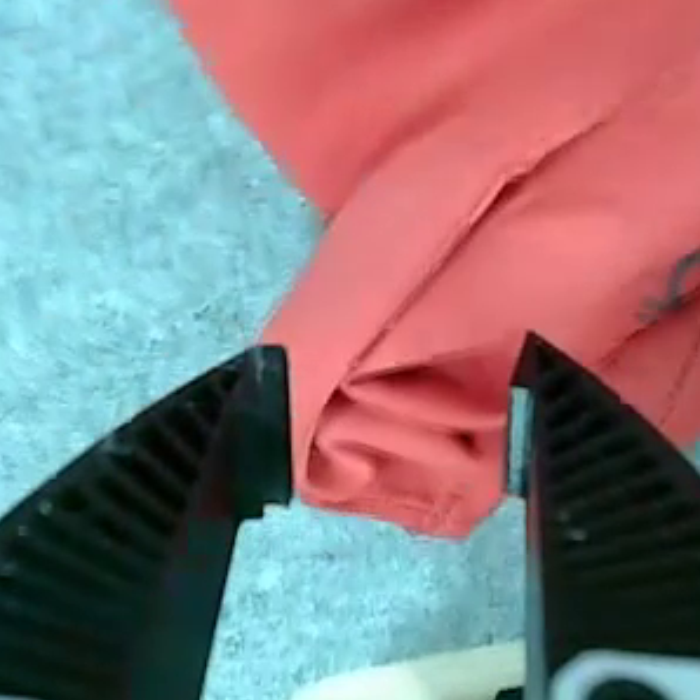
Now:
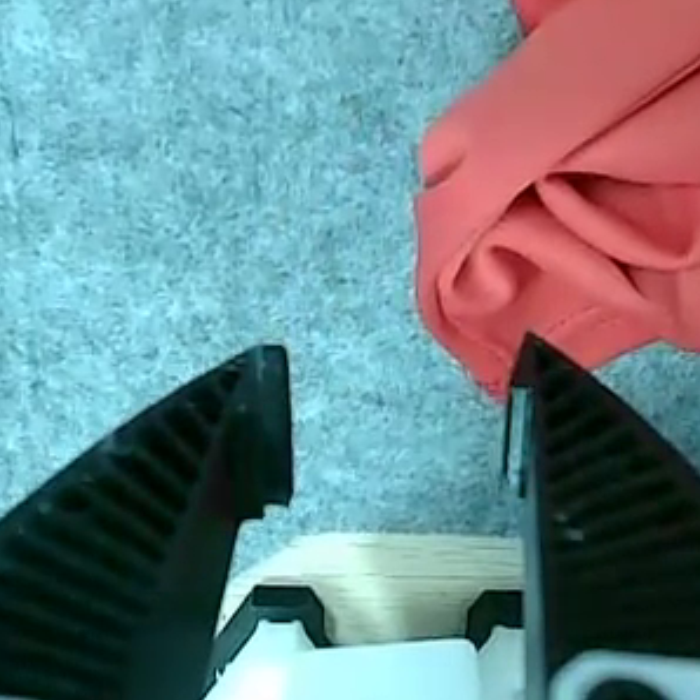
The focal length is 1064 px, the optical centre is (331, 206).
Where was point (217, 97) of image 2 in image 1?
[86, 344]
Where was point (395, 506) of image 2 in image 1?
[380, 641]
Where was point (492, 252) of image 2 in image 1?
[334, 445]
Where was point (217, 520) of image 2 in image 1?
on the gripper
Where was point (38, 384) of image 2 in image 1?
hidden
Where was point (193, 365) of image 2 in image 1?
hidden
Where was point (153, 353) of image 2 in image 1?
hidden
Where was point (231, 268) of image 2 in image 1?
hidden
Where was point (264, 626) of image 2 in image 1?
out of view
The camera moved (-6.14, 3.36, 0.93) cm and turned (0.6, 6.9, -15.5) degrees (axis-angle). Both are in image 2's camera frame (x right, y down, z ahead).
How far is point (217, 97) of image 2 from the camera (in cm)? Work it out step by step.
In image 1: (86, 344)
Lens distortion: small
Without the rotation = (86, 344) rotated by (-0.6, -6.9, 15.5) degrees = (-83, 270)
Shift in x = -83 − 217 = -300 px
Pixels from centre = -83 − 331 = -414 px
Depth = (focal length × move right − pixels from centre × move ahead) ÷ shift = (1064 × (-6.14) − (-414) × 0.93) ÷ (-300) = (-6532.96 − (-385.02)) ÷ (-300) = -6147.94 ÷ (-300) = 20.5 cm
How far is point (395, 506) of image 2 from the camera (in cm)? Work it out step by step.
In image 1: (380, 641)
Lens distortion: small
Without the rotation = (380, 641) rotated by (-0.6, -6.9, 15.5) degrees = (132, 638)
Shift in x = 132 − 395 = -263 px
Pixels from centre = 132 − 331 = -199 px
Depth = (focal length × move right − pixels from centre × move ahead) ÷ shift = (1064 × (-6.14) − (-199) × 0.93) ÷ (-263) = (-6532.96 − (-185.07)) ÷ (-263) = -6347.89 ÷ (-263) = 24.1 cm
